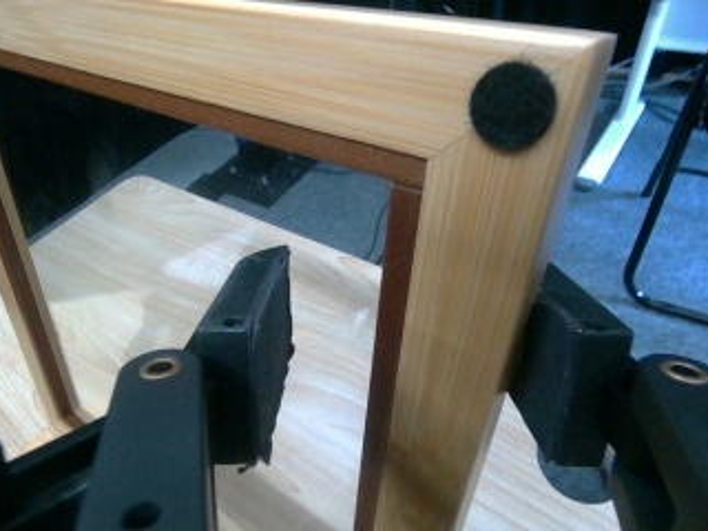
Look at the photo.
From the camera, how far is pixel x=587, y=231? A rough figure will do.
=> 123 centimetres
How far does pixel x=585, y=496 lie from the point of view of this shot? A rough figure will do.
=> 28 centimetres
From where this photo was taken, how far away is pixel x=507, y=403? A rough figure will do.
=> 32 centimetres
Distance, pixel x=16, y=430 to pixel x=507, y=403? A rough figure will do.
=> 36 centimetres
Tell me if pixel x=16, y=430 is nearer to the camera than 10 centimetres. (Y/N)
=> N
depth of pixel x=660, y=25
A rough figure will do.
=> 125 centimetres
